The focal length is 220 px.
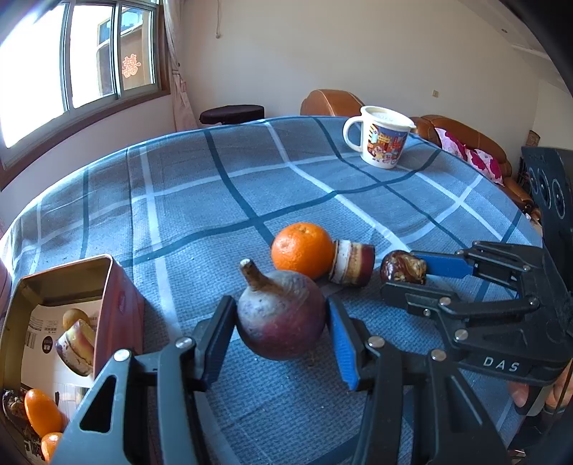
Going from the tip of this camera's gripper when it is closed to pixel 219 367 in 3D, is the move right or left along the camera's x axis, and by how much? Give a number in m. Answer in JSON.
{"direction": "left", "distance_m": 0.025}

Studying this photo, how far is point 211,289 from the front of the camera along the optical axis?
160 mm

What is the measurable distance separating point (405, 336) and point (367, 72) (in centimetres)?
255.1

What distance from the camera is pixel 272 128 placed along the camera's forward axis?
328 mm

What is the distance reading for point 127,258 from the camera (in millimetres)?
178

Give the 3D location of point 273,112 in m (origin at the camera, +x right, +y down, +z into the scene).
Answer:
(-0.068, -1.416, 2.045)

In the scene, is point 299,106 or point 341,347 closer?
point 341,347

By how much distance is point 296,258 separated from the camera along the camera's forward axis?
151mm

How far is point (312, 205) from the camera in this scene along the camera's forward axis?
9.54 inches

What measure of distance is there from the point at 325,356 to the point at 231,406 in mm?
66

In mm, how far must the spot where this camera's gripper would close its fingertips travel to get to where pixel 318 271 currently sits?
40

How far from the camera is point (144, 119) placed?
52.23 inches

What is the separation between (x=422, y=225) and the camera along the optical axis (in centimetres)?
22.8

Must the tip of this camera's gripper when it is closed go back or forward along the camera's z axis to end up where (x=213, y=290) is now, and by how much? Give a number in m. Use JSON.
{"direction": "forward", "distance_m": 0.029}

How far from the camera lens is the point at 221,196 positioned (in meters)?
0.255

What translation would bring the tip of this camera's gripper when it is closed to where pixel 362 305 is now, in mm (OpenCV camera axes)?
(62, 11, 21)

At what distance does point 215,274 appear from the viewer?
170 millimetres

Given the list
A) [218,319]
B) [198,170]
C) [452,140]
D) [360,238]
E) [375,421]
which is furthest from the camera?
[452,140]

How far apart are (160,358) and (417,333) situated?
16.2 cm

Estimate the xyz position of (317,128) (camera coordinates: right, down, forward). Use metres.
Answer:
(0.069, -0.214, 0.357)

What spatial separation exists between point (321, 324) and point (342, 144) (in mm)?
362

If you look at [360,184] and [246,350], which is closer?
[246,350]

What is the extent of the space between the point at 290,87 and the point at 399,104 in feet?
4.100

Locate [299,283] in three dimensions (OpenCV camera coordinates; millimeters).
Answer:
(10, 19, 107)

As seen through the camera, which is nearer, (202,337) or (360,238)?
(202,337)

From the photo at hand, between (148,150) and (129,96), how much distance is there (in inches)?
64.70

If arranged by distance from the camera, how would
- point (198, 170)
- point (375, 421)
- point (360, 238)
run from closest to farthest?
point (375, 421) → point (360, 238) → point (198, 170)
